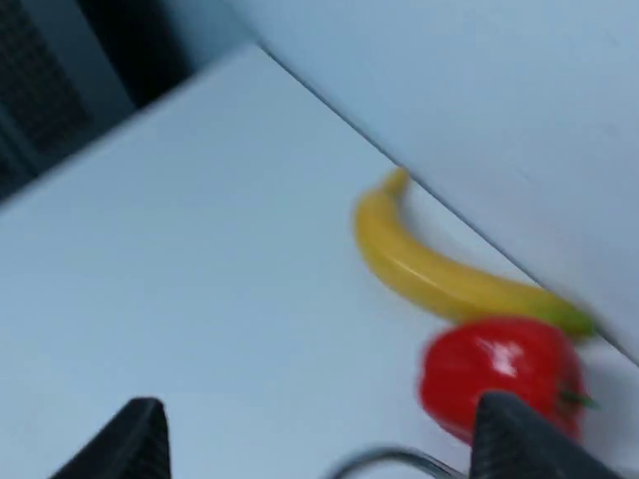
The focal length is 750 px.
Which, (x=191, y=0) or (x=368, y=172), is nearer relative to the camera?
(x=368, y=172)

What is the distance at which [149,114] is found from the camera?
63.9cm

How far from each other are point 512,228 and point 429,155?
82 mm

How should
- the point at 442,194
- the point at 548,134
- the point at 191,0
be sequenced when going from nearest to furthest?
the point at 548,134, the point at 442,194, the point at 191,0

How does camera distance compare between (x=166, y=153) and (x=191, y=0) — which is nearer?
(x=166, y=153)

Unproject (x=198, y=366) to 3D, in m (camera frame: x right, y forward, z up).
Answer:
(-0.081, 0.500, -0.085)

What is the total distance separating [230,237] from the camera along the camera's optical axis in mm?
552

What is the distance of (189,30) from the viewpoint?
87.9cm

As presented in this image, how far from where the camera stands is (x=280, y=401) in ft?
1.558

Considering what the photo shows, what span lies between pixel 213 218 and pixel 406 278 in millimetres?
163

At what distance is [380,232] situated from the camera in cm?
49.8

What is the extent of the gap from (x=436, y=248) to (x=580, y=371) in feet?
0.457

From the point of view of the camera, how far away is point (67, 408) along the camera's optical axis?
50.3cm

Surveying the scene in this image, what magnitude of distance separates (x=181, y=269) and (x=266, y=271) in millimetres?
65

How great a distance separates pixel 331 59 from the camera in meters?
0.582

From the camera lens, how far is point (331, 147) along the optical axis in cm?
57.9

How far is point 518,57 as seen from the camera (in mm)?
390

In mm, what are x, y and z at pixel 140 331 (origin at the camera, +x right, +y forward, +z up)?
(-126, 524, -65)

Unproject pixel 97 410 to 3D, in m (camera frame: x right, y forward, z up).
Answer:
(-0.148, 0.498, -0.114)

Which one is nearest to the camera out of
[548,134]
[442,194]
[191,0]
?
[548,134]

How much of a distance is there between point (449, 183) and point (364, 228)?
0.243 feet

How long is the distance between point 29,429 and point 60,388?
3.3cm
